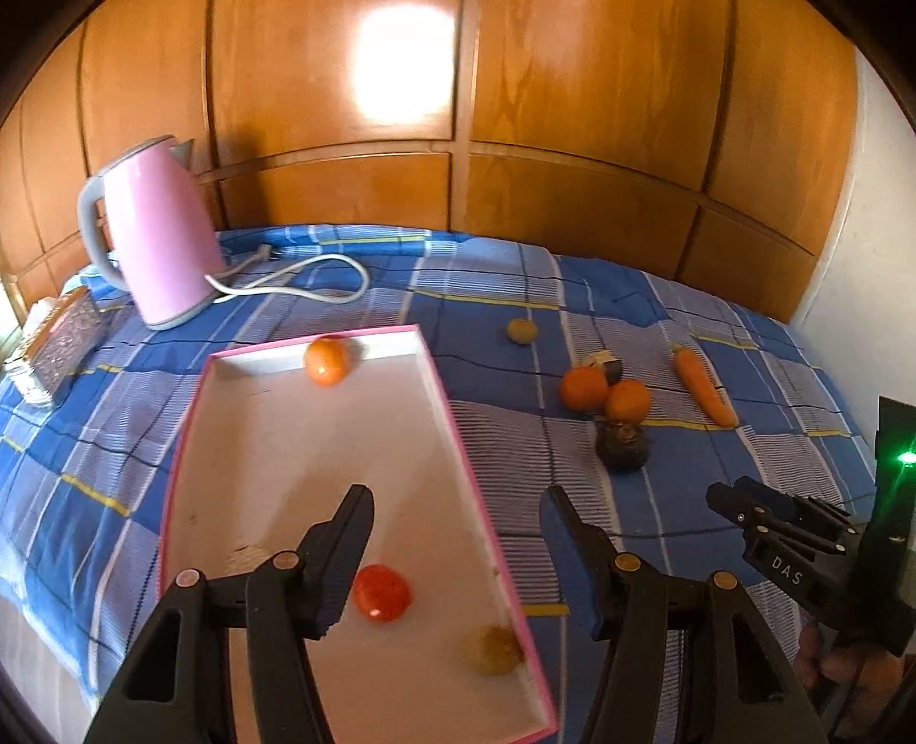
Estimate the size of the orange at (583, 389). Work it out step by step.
Actual span ~ 3.6 cm
Edges: (583, 367), (583, 412)
Span in pixels = 412 - 367 = 45 px
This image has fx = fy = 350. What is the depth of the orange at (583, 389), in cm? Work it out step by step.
Depth = focal length * actual span / span in pixels = 350 * 3.6 / 45 = 28.0 cm
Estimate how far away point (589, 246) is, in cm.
48.4
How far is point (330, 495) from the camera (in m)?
0.210
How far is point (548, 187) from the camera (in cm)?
42.6
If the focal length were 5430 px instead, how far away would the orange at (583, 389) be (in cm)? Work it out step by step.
Depth = focal length * actual span / span in pixels = 5430 * 3.6 / 45 = 434.4 cm
